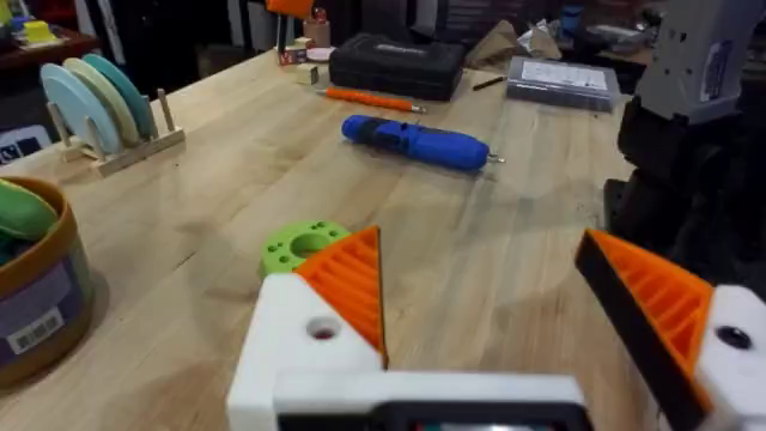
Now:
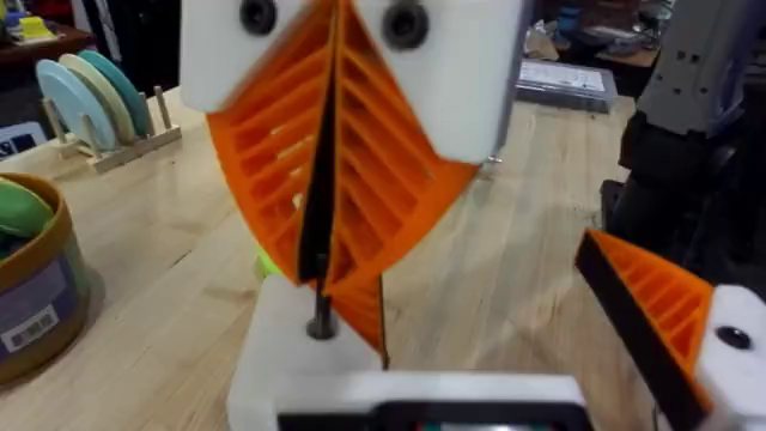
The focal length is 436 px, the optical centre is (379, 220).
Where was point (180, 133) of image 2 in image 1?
[183, 135]
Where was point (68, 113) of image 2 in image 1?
[72, 116]
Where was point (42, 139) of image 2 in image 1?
[47, 142]
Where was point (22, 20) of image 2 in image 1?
[26, 25]
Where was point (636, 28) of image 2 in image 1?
[639, 26]
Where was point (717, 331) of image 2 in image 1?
[717, 331]
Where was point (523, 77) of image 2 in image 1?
[526, 76]
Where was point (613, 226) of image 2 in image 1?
[616, 226]
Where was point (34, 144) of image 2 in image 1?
[38, 147]
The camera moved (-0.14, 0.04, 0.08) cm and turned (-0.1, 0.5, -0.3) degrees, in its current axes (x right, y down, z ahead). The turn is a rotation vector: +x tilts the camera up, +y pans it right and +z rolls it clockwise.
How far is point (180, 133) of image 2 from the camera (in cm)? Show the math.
Match in image 1: (183, 135)
Lens distortion: small
Without the rotation = (183, 135) rotated by (0.1, -0.5, 0.3) degrees = (179, 133)
Parallax in x = 179 - 180 = -1 px, too small to triangulate
Depth by eye ~ 60.1 cm
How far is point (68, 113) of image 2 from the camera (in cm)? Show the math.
Match in image 1: (72, 116)
Lens distortion: small
Without the rotation = (72, 116) rotated by (0.1, -0.5, 0.3) degrees = (67, 113)
Parallax in x = 67 - 68 = -1 px, too small to triangulate
Depth by eye ~ 51.1 cm
